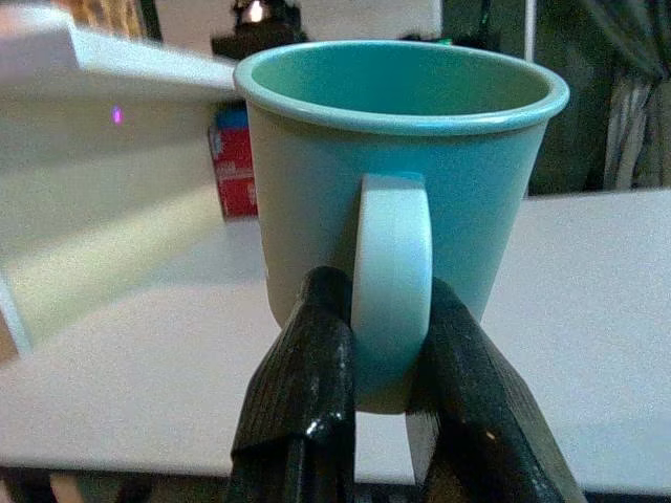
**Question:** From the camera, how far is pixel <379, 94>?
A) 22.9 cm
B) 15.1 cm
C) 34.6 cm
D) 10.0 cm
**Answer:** B

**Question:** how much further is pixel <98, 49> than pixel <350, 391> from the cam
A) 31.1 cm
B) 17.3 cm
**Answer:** A

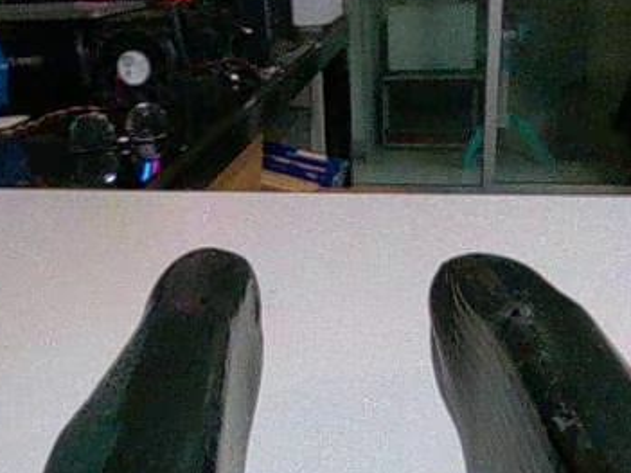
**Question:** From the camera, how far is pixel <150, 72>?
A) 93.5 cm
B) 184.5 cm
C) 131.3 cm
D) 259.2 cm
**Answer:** A

